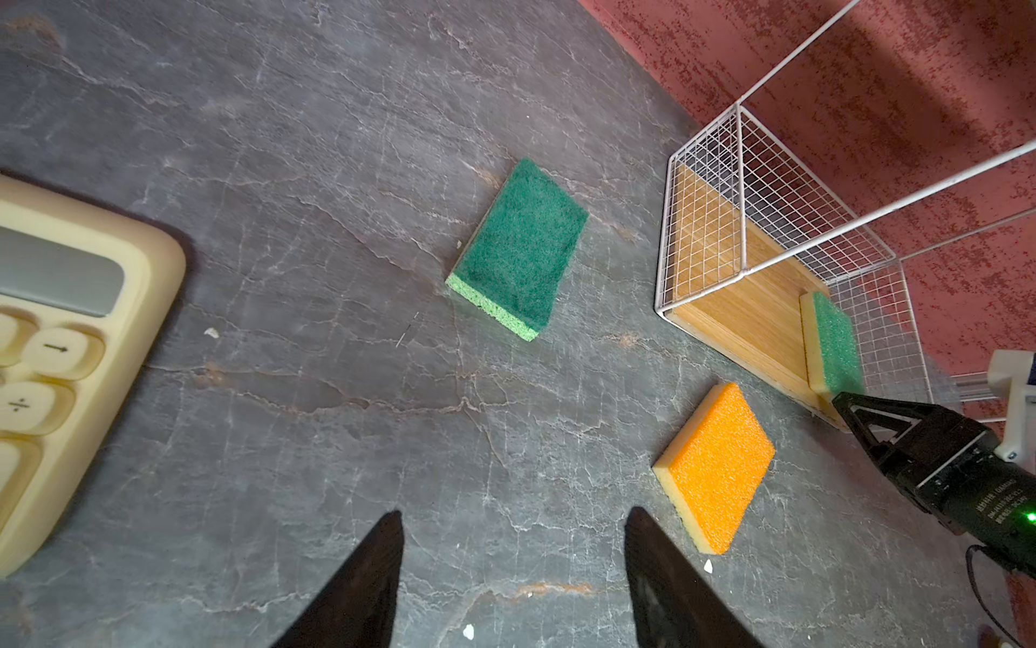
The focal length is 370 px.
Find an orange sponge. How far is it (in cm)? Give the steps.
Position in the image: (715, 466)
Edges: (675, 436), (754, 495)
Size in the image = √((754 - 675)² + (495 - 436)²) = 99 px
Actual size ≈ 7.8 cm
Distance from the camera = focal length × actual size / size in the image = 370 × 7.8 / 99 = 29.2 cm
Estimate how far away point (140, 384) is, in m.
0.158
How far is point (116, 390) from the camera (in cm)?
14.4
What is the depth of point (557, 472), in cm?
23.9
